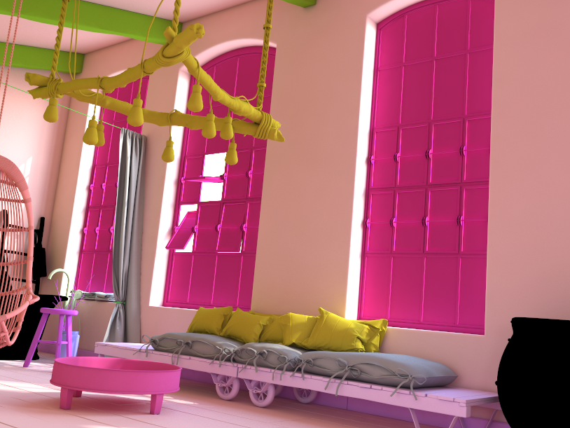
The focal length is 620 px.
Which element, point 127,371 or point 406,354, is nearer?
point 127,371

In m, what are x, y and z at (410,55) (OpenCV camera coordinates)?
(1.17, -1.47, 5.73)

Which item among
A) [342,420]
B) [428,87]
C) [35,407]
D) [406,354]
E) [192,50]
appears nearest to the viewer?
[35,407]

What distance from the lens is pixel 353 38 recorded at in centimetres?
590

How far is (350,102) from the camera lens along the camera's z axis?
578cm

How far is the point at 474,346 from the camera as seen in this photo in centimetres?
466

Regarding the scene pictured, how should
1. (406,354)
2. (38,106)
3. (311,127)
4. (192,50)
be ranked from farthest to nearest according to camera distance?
(38,106)
(192,50)
(311,127)
(406,354)

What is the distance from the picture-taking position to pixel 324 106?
19.6 ft

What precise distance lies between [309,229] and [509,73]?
219cm

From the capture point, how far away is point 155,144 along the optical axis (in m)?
7.44

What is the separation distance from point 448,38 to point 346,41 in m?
0.97

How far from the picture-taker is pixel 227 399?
16.7 ft

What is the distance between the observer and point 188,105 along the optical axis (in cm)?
393

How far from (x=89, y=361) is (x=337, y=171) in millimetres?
2671

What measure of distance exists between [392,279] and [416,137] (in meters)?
1.28

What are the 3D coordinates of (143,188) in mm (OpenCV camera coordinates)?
(-1684, -310, 7422)

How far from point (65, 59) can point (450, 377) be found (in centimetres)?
674

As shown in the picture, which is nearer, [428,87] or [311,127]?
[428,87]

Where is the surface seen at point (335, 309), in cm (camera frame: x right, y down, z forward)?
(45, 84, 547)

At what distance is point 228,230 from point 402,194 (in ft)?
6.82

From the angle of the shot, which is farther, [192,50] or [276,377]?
[192,50]

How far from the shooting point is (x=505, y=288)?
4.60 meters

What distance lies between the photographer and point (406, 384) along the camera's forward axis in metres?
4.16
